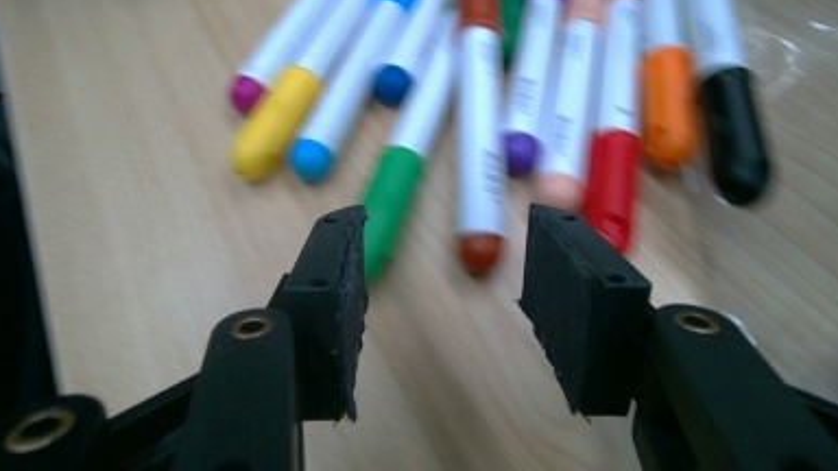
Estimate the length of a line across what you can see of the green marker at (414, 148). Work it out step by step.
Physical size ≈ 1.4 cm
Edge pixels: (391, 140), (428, 153)
Size in the image = √((428 − 391)² + (153 − 140)²) = 39 px
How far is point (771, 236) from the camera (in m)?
0.155
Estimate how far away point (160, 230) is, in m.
0.159
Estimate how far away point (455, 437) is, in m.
0.125
